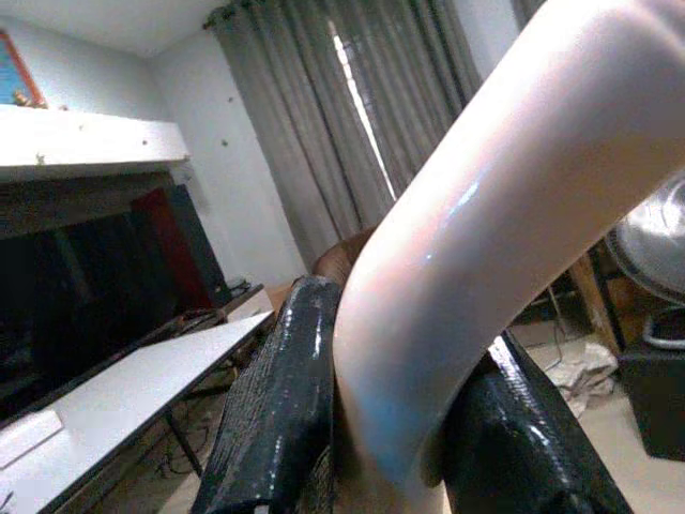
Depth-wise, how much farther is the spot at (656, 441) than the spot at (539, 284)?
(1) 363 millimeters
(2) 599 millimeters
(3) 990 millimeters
(3)
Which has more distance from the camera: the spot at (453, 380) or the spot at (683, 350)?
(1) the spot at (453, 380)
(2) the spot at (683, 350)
(2)
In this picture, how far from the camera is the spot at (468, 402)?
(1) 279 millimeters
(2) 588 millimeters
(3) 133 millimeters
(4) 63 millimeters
(4)
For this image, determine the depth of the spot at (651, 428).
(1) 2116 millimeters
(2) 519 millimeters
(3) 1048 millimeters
(3)
